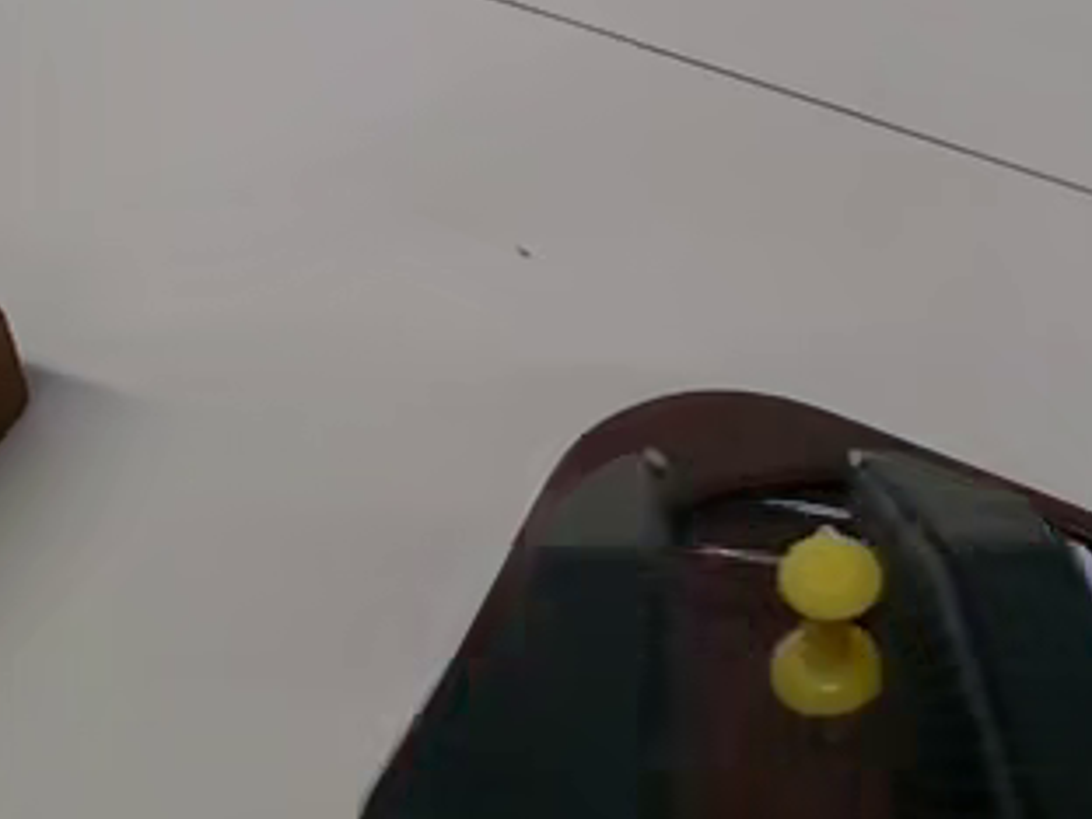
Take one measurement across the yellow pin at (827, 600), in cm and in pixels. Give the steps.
Actual size ≈ 1.3 cm
Edges: (824, 716), (830, 531)
Size in the image = sqrt((830 - 824)^2 + (716 - 531)^2) = 185 px
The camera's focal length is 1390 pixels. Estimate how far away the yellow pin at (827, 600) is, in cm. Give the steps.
Distance from the camera = focal length * actual size / size in the image = 1390 * 1.3 / 185 = 9.8 cm
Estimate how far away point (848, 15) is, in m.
0.219
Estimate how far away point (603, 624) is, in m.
0.073
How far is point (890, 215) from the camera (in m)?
0.191
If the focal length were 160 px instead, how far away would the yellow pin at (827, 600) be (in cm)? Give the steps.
Distance from the camera = focal length * actual size / size in the image = 160 * 1.3 / 185 = 1.1 cm
